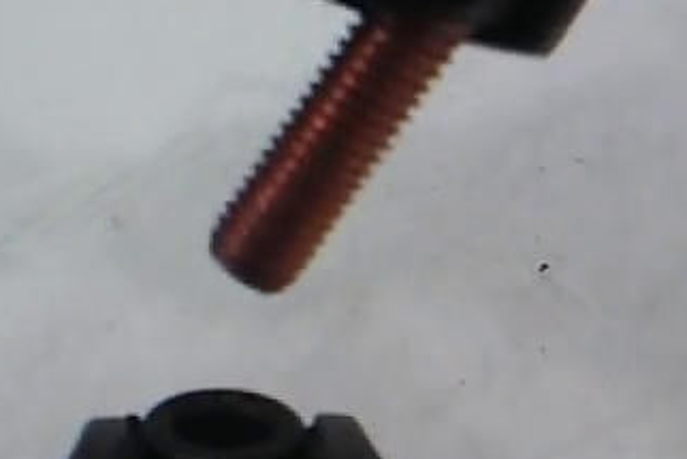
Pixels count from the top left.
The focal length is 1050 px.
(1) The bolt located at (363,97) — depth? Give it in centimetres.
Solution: 7.9 centimetres from the camera.
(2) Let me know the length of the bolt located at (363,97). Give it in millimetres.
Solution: Roughly 25 millimetres.
